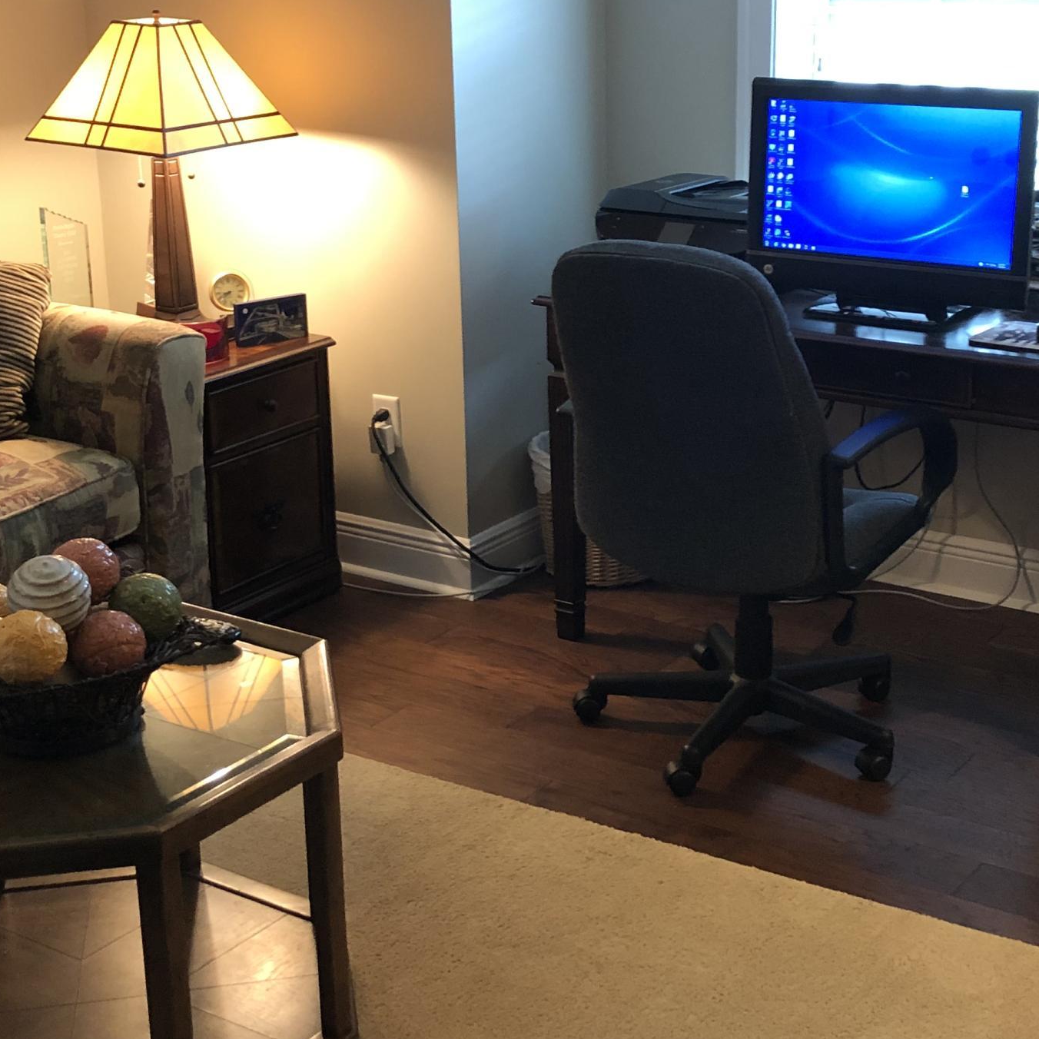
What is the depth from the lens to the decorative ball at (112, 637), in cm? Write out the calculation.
Edge pixels: (69, 644), (147, 644)
True size across the line of sight ≈ 10.3 cm
Apparent size = 147 - 69 = 78 px
Focal length ≈ 1860 px
Distance = focal length × true size / apparent size = 1860 × 10.3 / 78 = 245.6 cm
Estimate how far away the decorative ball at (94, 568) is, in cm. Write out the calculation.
Edge pixels: (61, 542), (106, 599)
True size across the line of sight ≈ 10.1 cm
Apparent size = √((106 - 61)² + (599 - 542)²) = 73 px
Distance = focal length × true size / apparent size = 1860 × 10.1 / 73 = 257.3 cm
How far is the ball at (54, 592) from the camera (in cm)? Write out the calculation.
Edge pixels: (11, 576), (89, 610)
True size across the line of sight ≈ 11.3 cm
Apparent size = √((89 - 11)² + (610 - 576)²) = 85 px
Distance = focal length × true size / apparent size = 1860 × 11.3 / 85 = 247.3 cm
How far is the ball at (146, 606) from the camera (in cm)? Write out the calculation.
Edge pixels: (122, 578), (177, 627)
True size across the line of sight ≈ 10.1 cm
Apparent size = √((177 - 122)² + (627 - 578)²) = 74 px
Distance = focal length × true size / apparent size = 1860 × 10.1 / 74 = 253.9 cm
